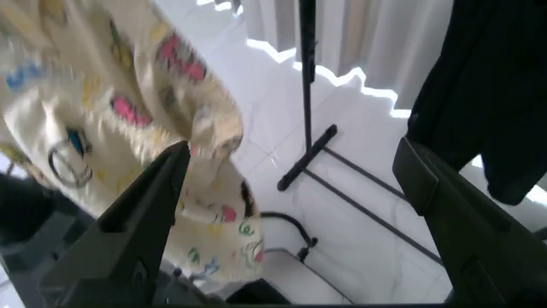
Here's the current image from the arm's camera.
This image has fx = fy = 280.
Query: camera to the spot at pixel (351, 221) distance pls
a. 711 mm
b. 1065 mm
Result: b. 1065 mm
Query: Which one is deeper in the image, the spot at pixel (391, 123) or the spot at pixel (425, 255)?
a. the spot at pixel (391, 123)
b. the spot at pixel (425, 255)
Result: a. the spot at pixel (391, 123)
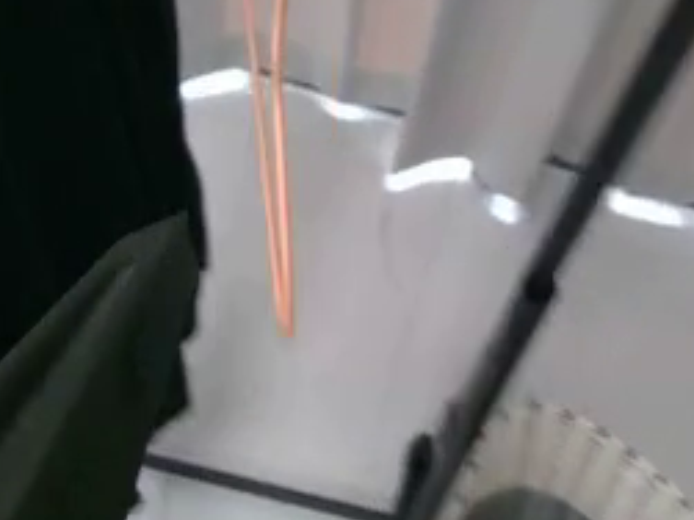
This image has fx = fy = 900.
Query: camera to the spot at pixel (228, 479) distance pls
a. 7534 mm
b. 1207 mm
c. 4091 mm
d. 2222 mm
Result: b. 1207 mm
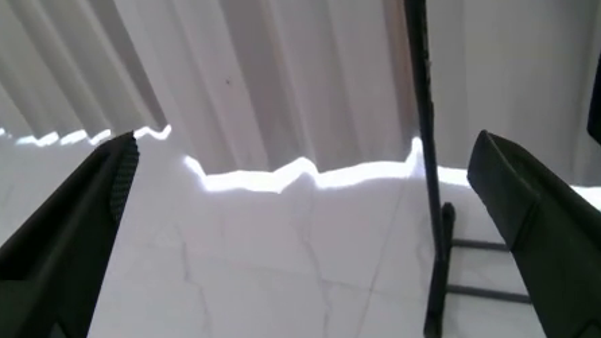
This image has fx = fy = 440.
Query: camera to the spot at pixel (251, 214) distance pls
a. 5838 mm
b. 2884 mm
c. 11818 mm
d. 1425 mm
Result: d. 1425 mm
